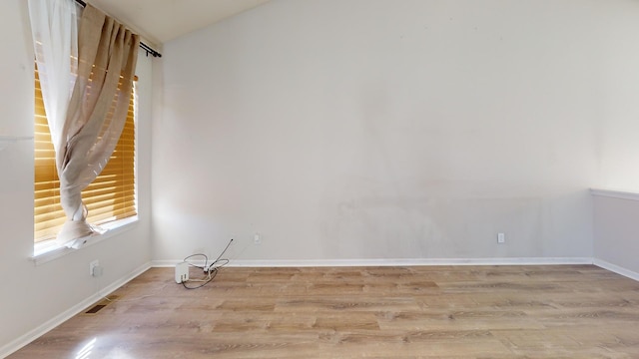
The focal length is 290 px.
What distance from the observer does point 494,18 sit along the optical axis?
343 cm

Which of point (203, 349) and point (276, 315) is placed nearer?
point (203, 349)

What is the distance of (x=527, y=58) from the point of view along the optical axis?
3.45 meters

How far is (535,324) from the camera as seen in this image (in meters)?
2.21

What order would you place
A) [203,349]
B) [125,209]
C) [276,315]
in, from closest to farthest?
[203,349] < [276,315] < [125,209]

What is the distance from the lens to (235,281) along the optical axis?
302cm

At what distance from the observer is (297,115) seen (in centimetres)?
343

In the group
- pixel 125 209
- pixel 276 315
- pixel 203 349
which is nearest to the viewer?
pixel 203 349

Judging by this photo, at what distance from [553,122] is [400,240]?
89.9 inches

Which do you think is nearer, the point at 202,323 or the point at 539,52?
the point at 202,323

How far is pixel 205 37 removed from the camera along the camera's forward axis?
11.1 feet

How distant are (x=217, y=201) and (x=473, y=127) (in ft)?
10.3

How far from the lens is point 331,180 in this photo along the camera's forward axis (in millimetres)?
3465

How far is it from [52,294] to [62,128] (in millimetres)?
1234

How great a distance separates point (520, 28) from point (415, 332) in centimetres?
358

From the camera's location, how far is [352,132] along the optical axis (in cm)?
343

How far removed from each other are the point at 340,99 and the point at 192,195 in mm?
2078

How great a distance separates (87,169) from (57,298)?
1.00m

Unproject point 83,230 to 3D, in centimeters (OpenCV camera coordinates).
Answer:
(-182, 40, 225)

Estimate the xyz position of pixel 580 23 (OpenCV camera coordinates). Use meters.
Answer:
(3.07, -1.84, 3.44)

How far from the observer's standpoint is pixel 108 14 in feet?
8.72

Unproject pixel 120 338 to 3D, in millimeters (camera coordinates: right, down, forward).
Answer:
(-1395, 1115, 2051)

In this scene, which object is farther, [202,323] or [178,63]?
[178,63]
